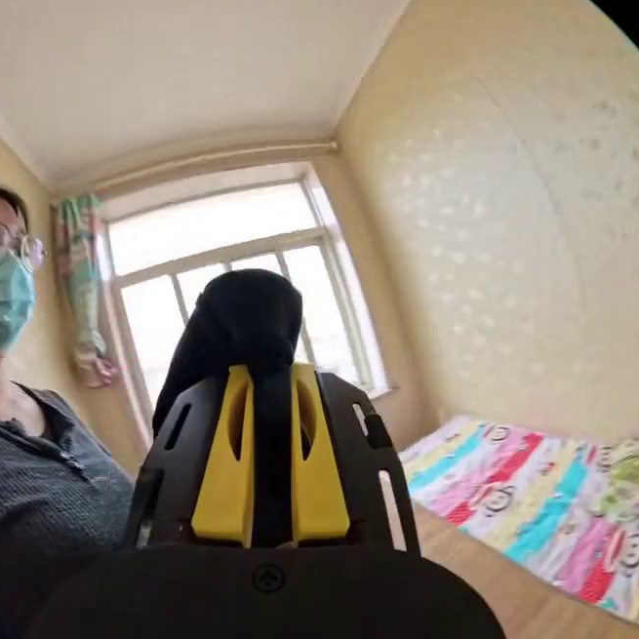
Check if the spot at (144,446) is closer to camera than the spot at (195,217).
Yes
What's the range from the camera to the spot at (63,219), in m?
1.35 metres
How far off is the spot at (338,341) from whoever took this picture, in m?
2.15 metres
